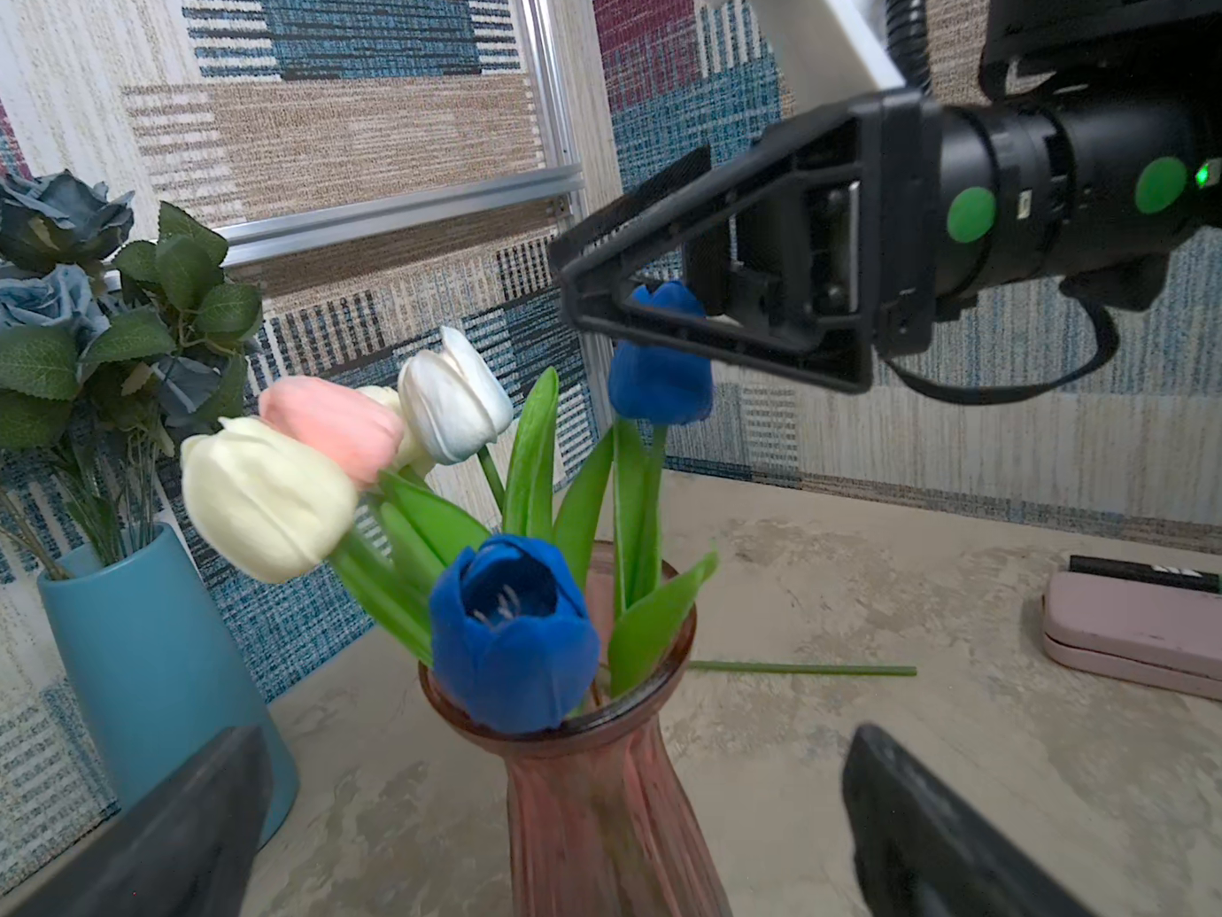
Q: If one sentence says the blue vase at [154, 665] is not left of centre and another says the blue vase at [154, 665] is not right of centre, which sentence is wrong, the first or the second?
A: The first.
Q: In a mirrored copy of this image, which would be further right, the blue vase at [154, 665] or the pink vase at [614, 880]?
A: The blue vase.
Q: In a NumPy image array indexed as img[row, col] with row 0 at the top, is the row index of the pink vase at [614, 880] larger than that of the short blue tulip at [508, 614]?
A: Yes.
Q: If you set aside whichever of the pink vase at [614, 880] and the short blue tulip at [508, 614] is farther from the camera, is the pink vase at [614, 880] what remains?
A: No.
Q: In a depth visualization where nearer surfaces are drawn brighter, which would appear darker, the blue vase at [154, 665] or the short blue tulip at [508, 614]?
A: The blue vase.
